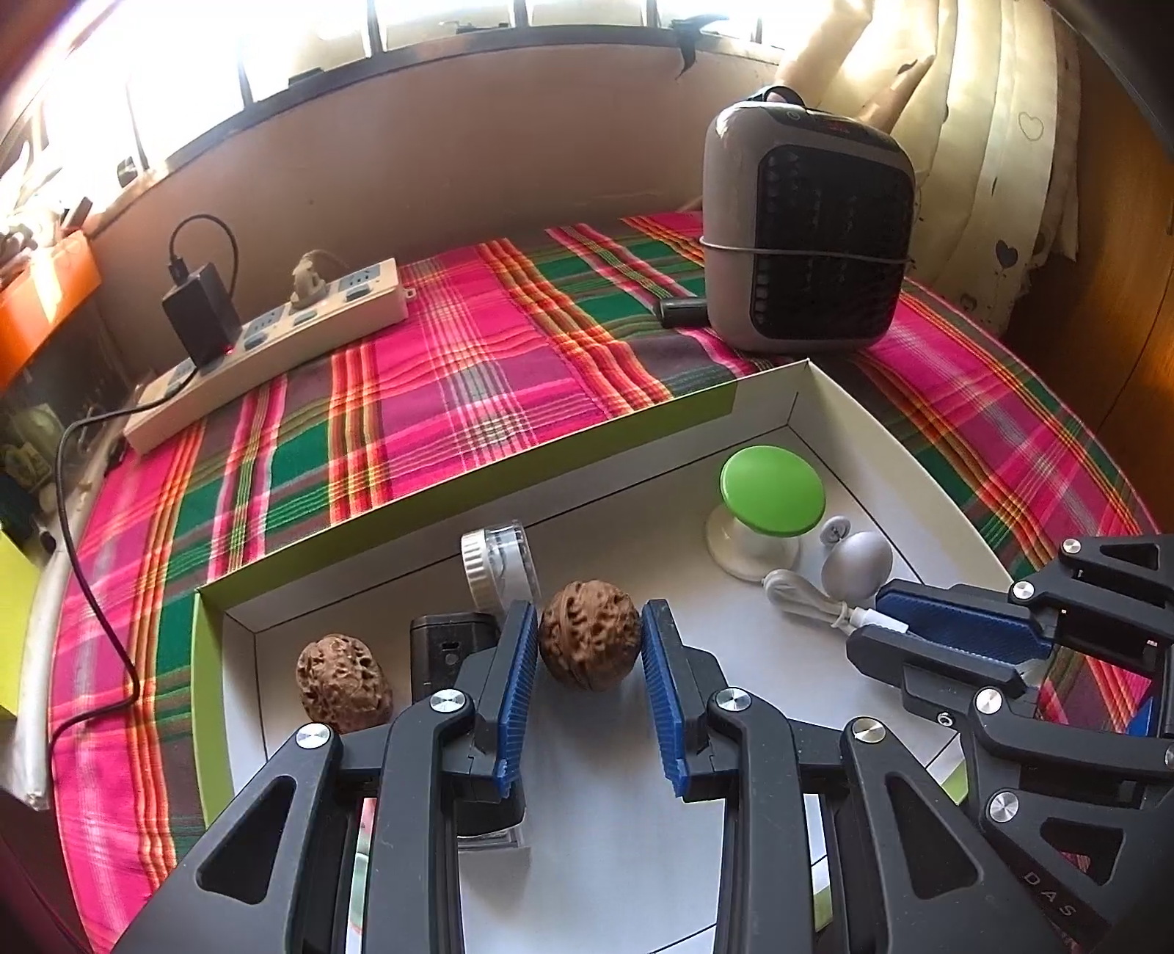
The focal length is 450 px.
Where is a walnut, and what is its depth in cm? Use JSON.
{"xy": [589, 633], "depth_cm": 10.8}
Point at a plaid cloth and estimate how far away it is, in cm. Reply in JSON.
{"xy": [470, 382], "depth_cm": 21.6}
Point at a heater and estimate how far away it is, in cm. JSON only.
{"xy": [808, 228], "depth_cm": 15.8}
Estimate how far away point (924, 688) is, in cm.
8.2
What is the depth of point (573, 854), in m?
0.092
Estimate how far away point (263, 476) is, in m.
0.188
